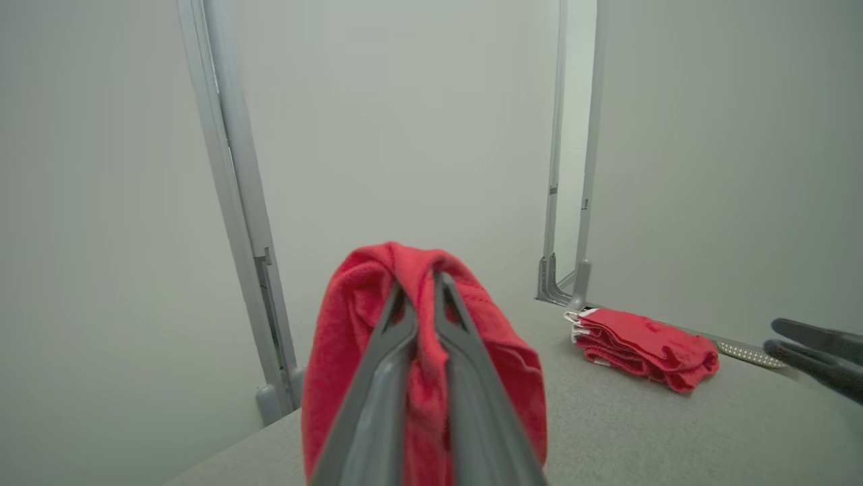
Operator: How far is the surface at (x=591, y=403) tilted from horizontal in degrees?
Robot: 0
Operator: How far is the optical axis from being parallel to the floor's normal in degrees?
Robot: 75
